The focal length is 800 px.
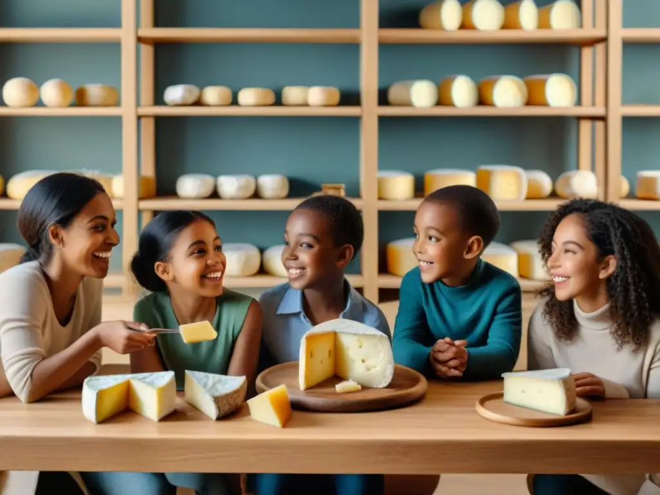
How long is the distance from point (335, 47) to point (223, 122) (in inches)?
25.4

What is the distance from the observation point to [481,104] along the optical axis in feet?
12.0

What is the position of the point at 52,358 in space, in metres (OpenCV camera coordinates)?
(-0.48, 0.19, 1.38)

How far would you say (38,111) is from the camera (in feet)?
11.6

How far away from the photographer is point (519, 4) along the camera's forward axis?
3561 millimetres

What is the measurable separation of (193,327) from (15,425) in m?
0.33

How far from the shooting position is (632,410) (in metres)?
1.32

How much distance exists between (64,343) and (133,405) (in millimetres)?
326

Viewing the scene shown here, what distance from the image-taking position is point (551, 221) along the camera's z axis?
1620 millimetres

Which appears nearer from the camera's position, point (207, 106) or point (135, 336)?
point (135, 336)

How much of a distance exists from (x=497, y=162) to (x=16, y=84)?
2249 mm

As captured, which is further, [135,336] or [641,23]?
[641,23]

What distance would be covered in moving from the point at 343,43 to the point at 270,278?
1.18m

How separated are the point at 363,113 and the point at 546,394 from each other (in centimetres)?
244

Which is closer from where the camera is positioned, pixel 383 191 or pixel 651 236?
pixel 651 236

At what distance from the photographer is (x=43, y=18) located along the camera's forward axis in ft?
12.6

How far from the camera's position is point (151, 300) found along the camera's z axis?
1.58m

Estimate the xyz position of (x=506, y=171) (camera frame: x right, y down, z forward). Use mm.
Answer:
(784, -339, 3545)

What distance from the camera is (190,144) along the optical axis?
3.88 meters

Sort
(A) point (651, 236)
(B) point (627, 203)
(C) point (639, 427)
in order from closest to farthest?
1. (C) point (639, 427)
2. (A) point (651, 236)
3. (B) point (627, 203)

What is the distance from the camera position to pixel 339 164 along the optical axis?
388 cm

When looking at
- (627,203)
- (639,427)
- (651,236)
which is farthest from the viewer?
(627,203)

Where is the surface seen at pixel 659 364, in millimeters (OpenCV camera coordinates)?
(615, 218, 1491)
